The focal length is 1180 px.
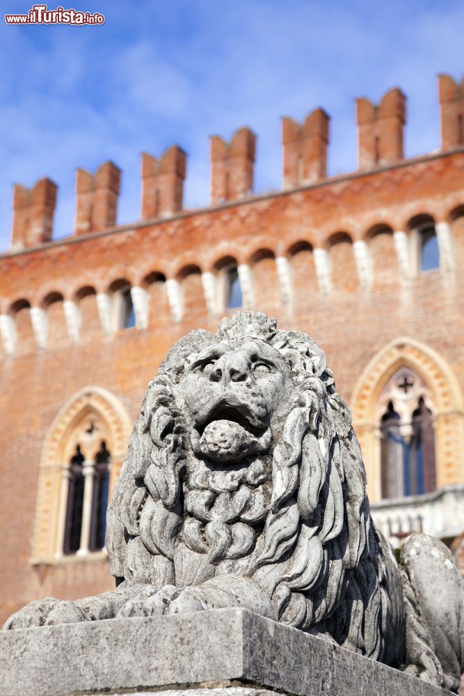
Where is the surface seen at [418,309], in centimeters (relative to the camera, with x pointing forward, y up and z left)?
(1736, 57, -273)

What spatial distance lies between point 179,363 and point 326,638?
106cm

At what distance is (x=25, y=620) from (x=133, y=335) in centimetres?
1654

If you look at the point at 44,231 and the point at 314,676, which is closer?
the point at 314,676

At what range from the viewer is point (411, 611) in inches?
178

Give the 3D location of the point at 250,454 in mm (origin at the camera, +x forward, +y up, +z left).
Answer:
(3791, -340, -58)

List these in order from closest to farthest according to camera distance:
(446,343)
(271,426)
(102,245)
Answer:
1. (271,426)
2. (446,343)
3. (102,245)

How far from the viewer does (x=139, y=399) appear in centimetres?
1903

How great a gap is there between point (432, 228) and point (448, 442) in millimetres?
3472

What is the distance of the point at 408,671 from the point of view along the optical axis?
4.33m

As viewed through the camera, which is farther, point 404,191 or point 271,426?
point 404,191

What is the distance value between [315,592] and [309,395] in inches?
25.1

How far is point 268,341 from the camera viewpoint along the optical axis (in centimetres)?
418

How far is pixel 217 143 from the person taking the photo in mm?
19672

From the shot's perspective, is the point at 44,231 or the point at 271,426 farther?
the point at 44,231

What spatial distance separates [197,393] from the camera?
385 cm

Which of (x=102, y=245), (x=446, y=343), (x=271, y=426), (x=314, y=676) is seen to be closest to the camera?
(x=314, y=676)

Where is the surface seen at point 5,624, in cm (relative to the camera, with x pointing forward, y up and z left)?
(329, -77, 63)

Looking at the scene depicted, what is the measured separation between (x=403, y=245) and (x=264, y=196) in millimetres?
2540

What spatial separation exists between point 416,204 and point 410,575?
44.6 ft

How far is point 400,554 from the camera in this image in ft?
15.6

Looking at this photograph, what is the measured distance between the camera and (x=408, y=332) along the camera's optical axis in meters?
17.2

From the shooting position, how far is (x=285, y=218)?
734 inches
